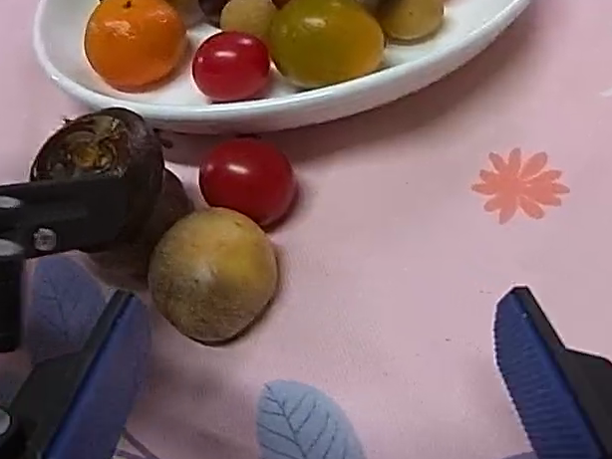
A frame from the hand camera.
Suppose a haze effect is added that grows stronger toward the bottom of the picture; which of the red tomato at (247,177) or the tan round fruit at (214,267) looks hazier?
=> The tan round fruit.
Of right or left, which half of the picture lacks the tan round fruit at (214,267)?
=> Right.
